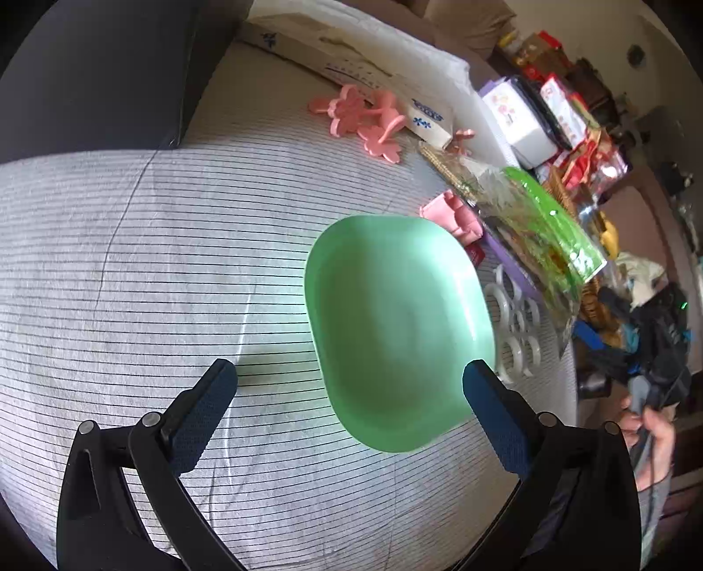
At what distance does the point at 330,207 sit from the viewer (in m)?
0.167

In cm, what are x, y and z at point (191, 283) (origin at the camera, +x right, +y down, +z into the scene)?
(-7.6, 0.0, 11.5)

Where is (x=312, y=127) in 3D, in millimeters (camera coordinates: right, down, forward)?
(-28, -121, 184)

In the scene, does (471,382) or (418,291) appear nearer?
(471,382)

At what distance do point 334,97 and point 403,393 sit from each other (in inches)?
9.80

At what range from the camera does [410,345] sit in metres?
0.158

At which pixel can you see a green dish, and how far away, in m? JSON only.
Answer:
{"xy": [396, 334], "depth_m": 0.156}

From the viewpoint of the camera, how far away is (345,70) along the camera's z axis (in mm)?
201

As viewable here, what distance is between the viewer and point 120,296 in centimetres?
9.5

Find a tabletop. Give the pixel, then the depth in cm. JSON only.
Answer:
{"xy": [132, 264], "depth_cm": 10.1}

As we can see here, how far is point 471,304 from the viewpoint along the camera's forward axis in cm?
17.6

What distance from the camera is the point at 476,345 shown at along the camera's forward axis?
0.171 meters

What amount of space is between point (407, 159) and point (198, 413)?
0.797ft

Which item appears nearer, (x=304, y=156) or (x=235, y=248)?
(x=235, y=248)

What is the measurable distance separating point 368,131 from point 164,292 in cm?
19.8

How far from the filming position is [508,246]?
0.178 metres

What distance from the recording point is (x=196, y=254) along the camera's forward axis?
0.120 m

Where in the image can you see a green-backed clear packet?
(541,229)

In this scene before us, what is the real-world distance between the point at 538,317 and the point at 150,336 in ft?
1.166

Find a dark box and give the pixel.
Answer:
(97, 75)
